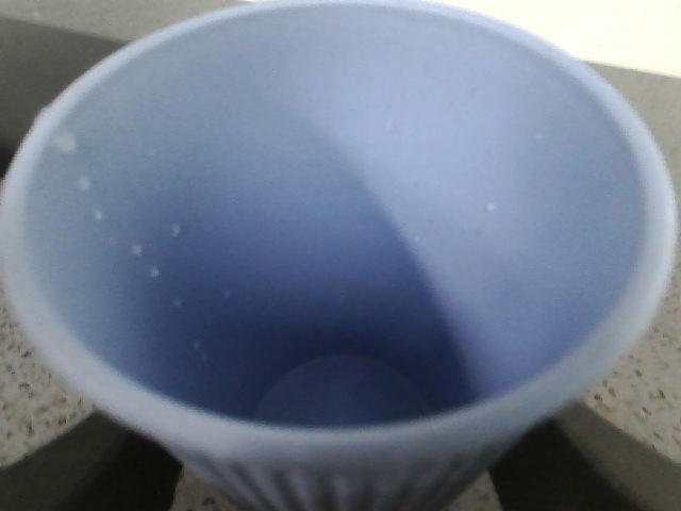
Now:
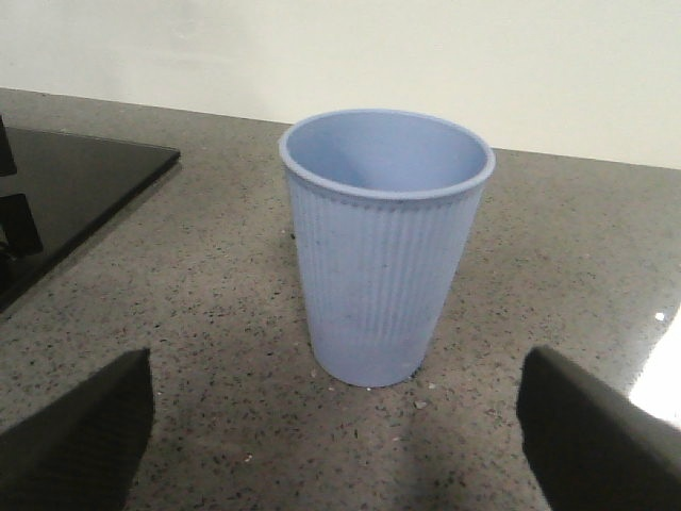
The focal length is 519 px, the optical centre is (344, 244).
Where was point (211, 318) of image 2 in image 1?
hidden
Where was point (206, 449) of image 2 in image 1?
out of view
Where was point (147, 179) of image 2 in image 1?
hidden
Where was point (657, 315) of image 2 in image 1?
out of view
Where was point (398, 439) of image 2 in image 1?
out of view
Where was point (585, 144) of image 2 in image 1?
out of view
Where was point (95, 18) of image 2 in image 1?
out of view
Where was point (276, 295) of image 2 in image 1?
hidden
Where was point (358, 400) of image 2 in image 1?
out of view
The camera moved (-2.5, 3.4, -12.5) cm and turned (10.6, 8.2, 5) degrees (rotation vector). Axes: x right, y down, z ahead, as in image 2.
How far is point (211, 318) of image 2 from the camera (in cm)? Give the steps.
Same point in image 1: hidden, so can't triangulate
Depth by eye ~ 27.5 cm
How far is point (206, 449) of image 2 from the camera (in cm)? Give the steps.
Same point in image 1: out of view, so can't triangulate
Depth by eye ~ 21.0 cm
